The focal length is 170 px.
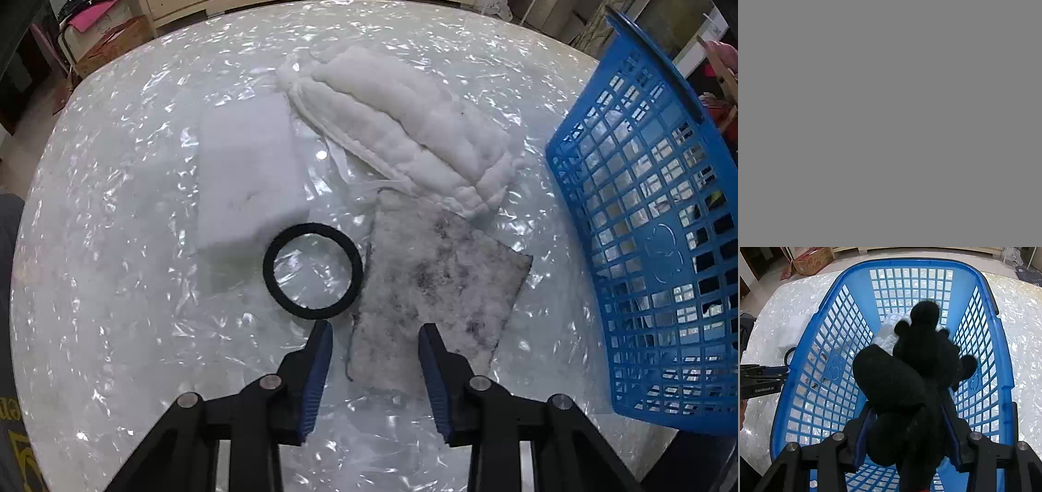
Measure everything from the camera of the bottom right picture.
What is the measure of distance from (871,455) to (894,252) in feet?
5.339

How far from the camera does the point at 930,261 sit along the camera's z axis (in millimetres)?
171

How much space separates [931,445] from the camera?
0.269 ft

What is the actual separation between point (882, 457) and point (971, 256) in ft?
5.432

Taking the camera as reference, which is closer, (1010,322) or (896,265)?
(896,265)

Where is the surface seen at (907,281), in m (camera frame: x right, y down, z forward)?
(0.021, -0.122, 0.204)

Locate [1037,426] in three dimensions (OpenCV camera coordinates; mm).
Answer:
(240, 102, 179)

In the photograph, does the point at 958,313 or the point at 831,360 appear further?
the point at 958,313

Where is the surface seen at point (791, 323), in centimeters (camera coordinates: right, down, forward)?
(-27.6, -12.2, 37.4)

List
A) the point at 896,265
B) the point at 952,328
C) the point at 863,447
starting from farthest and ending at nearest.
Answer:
the point at 952,328 > the point at 896,265 > the point at 863,447

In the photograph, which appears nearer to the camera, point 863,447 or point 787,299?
point 863,447

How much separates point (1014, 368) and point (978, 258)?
1429 millimetres

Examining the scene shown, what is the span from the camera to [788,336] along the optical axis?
32.5cm

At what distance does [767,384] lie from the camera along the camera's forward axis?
6.98 inches

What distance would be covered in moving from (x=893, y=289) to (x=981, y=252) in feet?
5.371

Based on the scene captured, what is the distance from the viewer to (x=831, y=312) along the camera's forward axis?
183mm

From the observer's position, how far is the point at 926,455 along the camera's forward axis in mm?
81

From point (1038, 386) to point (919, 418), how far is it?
10.96 inches

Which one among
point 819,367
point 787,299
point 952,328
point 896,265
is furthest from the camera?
point 787,299

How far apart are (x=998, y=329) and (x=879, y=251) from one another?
164.3cm

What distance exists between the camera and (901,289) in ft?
0.690

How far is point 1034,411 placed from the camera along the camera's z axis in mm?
191

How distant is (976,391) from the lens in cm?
15.4
